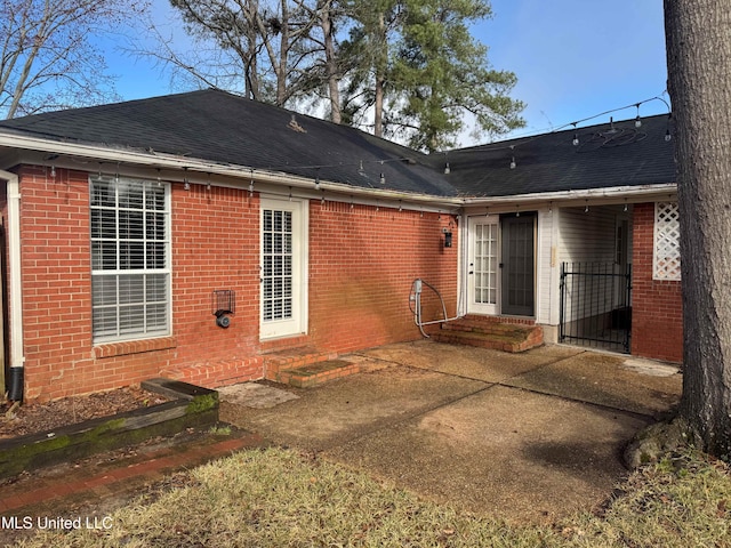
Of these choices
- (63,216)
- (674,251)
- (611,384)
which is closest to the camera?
(63,216)

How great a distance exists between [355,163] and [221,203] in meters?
3.56

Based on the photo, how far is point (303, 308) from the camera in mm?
7551

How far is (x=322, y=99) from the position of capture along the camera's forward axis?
68.3 ft

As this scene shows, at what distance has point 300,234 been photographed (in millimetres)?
7500

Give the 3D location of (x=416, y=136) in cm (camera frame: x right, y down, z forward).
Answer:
(214, -580, 2117)

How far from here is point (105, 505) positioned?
125 inches

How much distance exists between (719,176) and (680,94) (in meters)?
0.73

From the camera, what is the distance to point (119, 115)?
6227mm

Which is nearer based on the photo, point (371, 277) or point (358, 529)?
point (358, 529)

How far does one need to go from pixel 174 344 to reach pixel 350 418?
7.52 ft

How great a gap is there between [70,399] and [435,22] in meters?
18.9

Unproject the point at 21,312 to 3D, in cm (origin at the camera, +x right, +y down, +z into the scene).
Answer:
(-324, 36, 472)

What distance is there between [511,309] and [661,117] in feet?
17.3

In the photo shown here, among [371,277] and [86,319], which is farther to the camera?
[371,277]

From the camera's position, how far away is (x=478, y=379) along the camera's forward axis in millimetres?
6660

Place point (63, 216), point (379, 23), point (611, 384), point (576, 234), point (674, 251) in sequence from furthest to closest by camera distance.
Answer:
point (379, 23) → point (576, 234) → point (674, 251) → point (611, 384) → point (63, 216)

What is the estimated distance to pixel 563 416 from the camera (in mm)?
5164

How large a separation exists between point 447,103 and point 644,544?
1938cm

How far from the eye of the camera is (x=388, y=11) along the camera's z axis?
20.2 m

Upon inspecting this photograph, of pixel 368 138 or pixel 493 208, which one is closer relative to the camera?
pixel 493 208

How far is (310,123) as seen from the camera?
35.2 feet

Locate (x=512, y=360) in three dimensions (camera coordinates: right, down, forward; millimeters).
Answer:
(2302, 1353, 7875)
